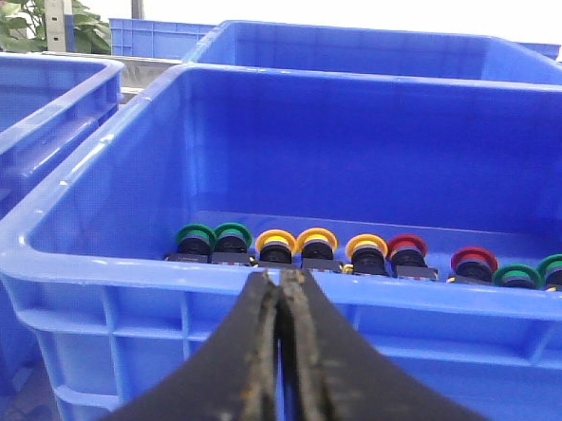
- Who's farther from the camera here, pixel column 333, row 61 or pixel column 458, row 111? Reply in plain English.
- pixel column 333, row 61
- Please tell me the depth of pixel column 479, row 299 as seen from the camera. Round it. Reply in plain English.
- About 0.17 meters.
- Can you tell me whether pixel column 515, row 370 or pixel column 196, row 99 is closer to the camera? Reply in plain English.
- Should be pixel column 515, row 370.
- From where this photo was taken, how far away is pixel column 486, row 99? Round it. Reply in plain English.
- It's roughly 0.42 meters from the lens.
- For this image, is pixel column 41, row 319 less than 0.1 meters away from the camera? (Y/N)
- N
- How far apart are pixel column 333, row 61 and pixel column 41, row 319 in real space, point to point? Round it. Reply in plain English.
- They're about 0.62 meters apart.
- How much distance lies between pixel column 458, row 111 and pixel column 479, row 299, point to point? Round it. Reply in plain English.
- Looks like 0.30 meters.
